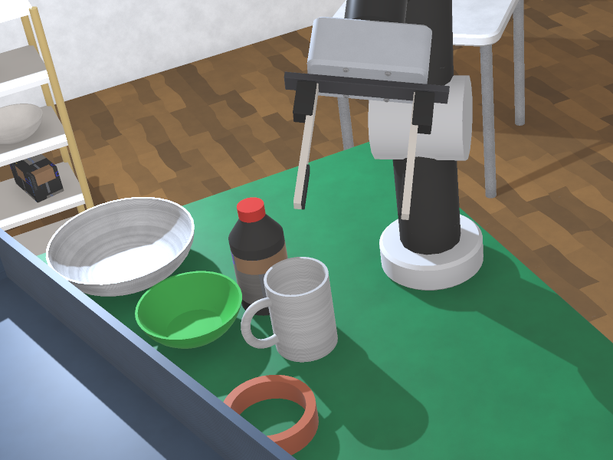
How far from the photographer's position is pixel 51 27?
341.3 cm

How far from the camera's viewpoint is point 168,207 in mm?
1346

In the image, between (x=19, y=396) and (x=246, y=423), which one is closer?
(x=246, y=423)

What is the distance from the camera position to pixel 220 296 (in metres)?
1.222

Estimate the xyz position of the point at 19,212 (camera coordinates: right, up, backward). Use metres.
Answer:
(-0.642, 0.039, -2.391)

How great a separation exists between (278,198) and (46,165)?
1154 mm

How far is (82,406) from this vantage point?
111.9 centimetres

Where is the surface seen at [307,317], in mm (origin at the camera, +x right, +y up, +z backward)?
(1, -90, -1103)

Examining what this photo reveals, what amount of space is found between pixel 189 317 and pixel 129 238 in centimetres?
19.1

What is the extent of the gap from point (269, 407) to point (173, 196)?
1932 mm

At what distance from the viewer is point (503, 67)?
335.8 cm

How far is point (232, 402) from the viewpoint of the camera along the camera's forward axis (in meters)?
1.065

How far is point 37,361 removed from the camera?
3.901 feet

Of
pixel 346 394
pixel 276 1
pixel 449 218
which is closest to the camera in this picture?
pixel 346 394

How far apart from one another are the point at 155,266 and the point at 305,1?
2.586 m

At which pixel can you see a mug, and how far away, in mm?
(296, 314), 1100 mm

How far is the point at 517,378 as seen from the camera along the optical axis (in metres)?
1.076

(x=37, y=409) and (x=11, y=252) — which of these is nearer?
(x=37, y=409)
